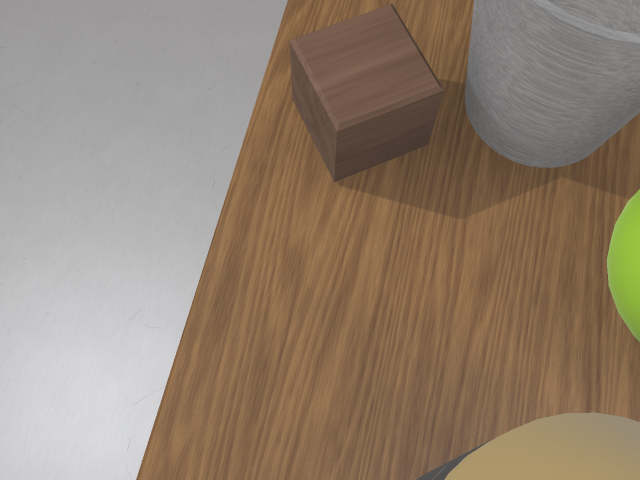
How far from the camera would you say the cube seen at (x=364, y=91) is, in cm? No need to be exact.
Depth: 24 cm.
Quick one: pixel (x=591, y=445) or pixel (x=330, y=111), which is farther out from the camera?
Farther: pixel (x=330, y=111)
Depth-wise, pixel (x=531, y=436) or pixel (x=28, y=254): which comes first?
Pixel (x=531, y=436) is closest.
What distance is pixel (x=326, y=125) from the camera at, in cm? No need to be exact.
About 24 cm.
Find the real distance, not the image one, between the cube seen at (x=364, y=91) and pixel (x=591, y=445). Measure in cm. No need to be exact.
That's roughly 16 cm.
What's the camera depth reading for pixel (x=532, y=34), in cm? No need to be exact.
Somewhere near 20 cm.
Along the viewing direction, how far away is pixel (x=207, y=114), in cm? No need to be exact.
The camera is 112 cm from pixel (x=207, y=114).
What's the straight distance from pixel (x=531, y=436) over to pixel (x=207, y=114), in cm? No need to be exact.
105 cm
